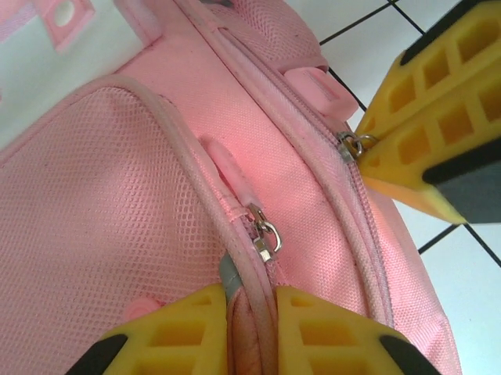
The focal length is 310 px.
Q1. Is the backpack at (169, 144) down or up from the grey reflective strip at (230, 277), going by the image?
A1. up

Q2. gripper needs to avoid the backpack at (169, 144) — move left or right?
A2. right

